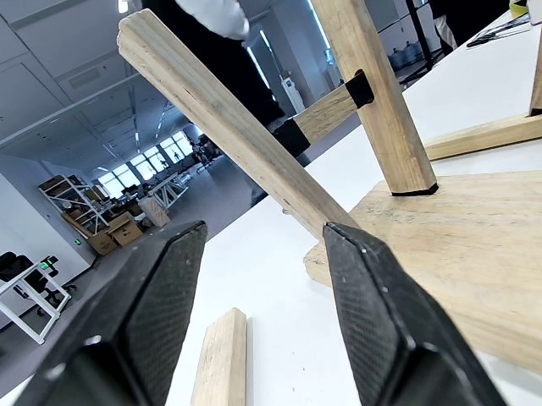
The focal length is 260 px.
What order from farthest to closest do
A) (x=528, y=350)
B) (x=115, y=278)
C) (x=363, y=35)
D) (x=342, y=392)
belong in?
(x=363, y=35) > (x=342, y=392) > (x=528, y=350) > (x=115, y=278)

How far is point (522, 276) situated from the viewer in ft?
0.424

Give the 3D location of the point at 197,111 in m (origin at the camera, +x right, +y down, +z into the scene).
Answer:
(-0.045, -0.065, 0.158)

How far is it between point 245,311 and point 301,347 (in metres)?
0.084

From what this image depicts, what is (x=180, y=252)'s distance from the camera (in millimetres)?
77

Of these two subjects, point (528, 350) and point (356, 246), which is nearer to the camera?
point (356, 246)

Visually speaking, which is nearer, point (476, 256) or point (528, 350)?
point (528, 350)

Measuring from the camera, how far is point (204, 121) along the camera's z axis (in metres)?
0.162

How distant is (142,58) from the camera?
0.488ft

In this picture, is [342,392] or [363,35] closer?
[342,392]

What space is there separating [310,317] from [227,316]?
0.077 metres

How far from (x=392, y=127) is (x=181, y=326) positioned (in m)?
0.226

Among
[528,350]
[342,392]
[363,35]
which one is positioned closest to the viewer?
[528,350]

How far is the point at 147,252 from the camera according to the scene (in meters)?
0.069

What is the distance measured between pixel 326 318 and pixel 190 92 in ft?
0.607

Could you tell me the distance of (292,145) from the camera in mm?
187

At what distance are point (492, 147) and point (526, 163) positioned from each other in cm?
5.3

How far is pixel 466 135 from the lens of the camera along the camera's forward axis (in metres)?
0.285

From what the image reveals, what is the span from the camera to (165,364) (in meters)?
0.066

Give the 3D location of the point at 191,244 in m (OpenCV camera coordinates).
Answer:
(-0.027, 0.009, 0.086)

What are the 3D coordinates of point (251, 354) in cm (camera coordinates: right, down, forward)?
(-1.5, 11.3, 20.9)

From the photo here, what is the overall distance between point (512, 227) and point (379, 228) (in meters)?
0.085

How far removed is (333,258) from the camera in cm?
9.1
